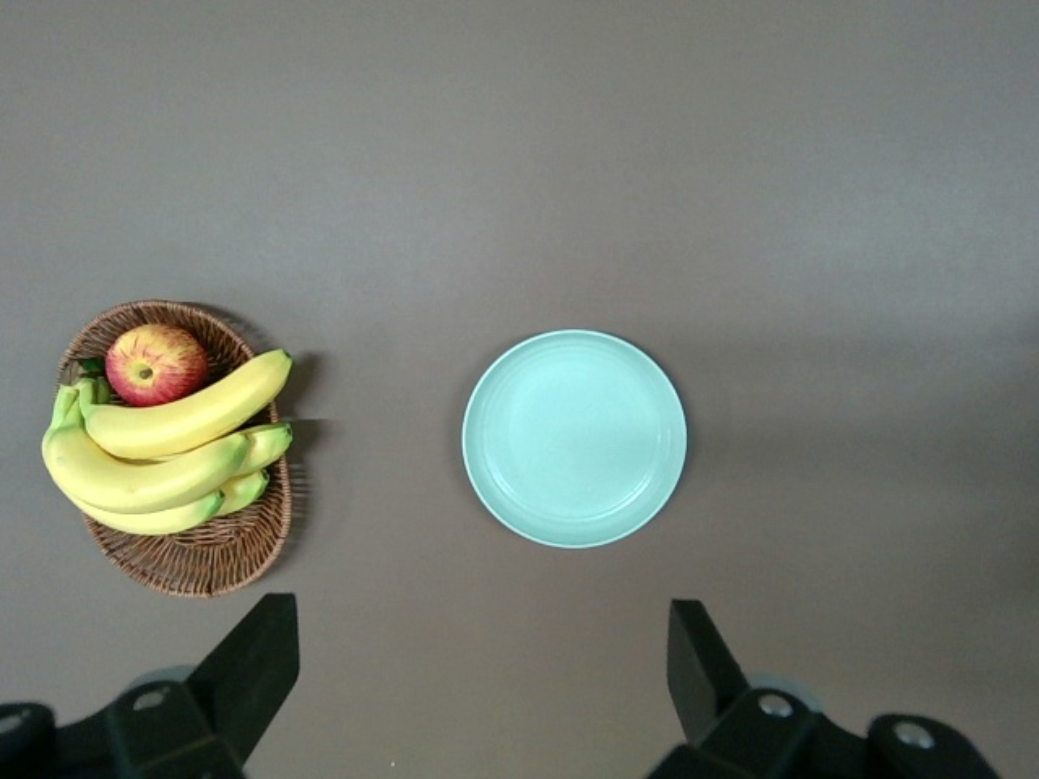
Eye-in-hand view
### Tell me which of the brown wicker basket located at (206,560) and the apple located at (156,364) is more distant from the lens.
the brown wicker basket

